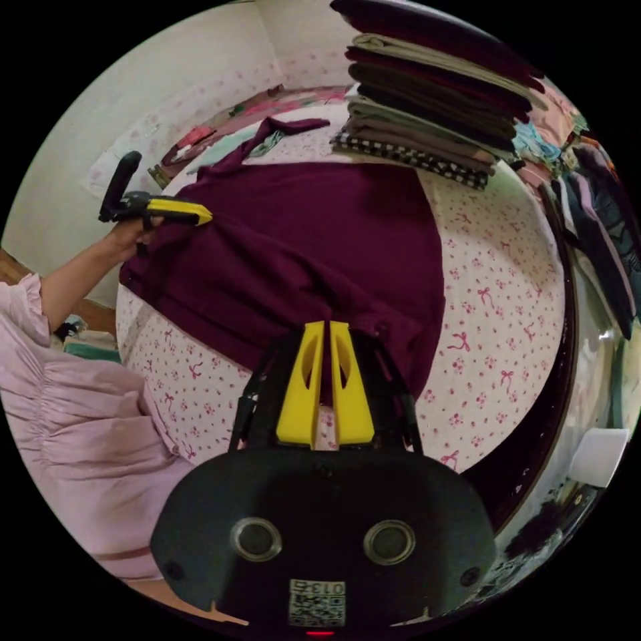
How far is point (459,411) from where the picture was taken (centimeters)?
about 16.3 cm
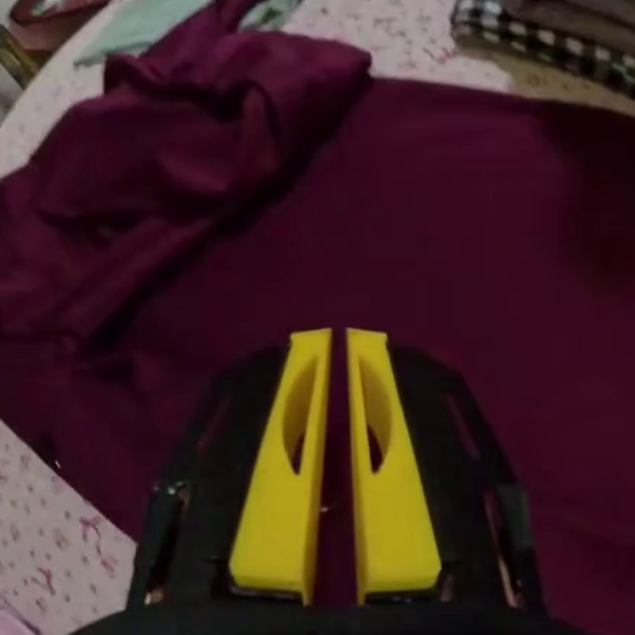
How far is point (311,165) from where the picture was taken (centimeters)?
about 29.0 cm
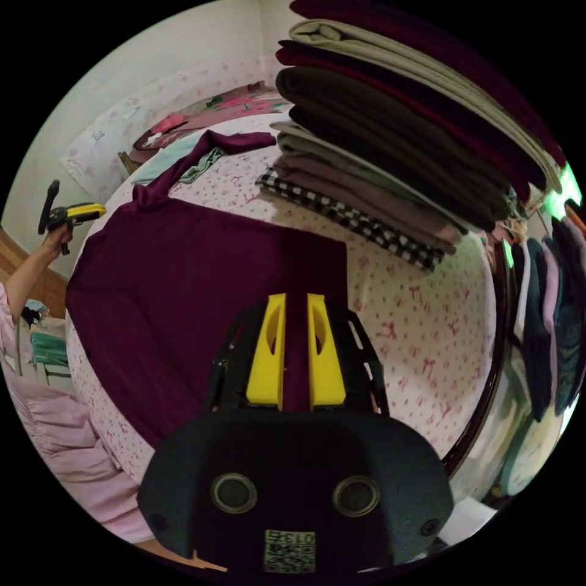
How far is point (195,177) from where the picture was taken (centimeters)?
about 31.1 cm
